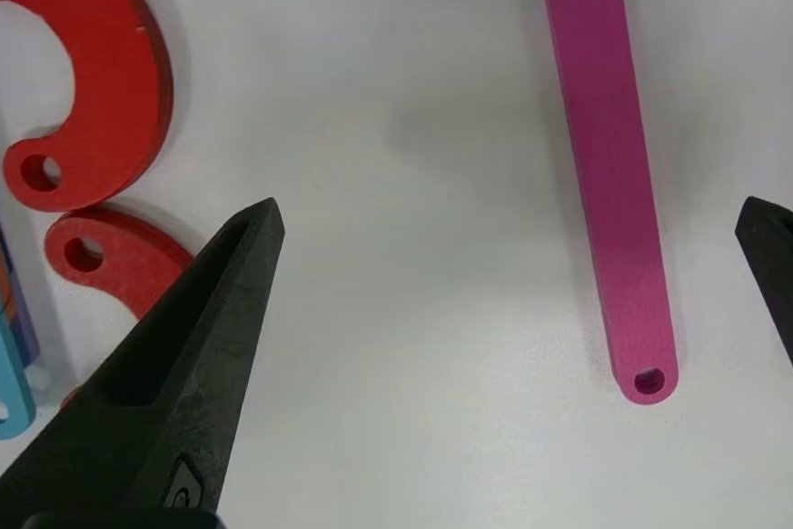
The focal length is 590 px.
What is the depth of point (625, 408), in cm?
18.3
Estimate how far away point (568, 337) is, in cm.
17.4
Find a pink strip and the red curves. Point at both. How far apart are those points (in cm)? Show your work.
Pink strip: pixel (612, 164), depth ≈ 15.2 cm
Red curves: pixel (104, 54), depth ≈ 13.8 cm
Difference across the image ≈ 12.7 cm
Depth difference = 15.2 − 13.8 = 1.4 cm
Total distance = √(difference across the image² + depth difference²) = √(12.7² + 1.4²) = 12.8 cm
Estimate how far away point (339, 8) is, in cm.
14.5
